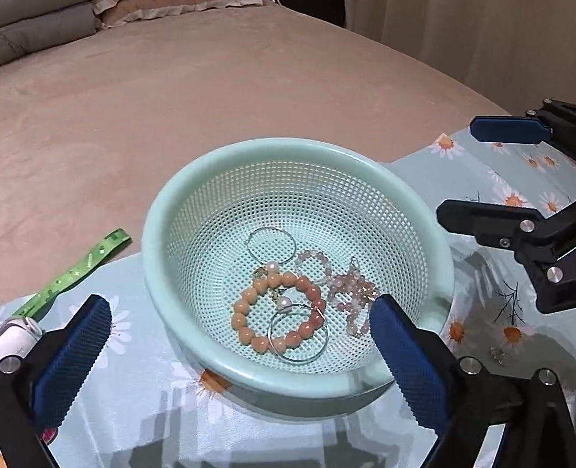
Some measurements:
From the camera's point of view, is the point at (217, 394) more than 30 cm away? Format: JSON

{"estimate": false}

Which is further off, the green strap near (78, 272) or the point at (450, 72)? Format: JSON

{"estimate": "point at (450, 72)"}

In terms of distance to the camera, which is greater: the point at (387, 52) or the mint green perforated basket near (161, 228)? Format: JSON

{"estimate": "point at (387, 52)"}

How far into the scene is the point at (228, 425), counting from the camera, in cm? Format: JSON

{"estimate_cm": 18.7}

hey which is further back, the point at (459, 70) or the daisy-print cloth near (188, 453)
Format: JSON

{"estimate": "point at (459, 70)"}

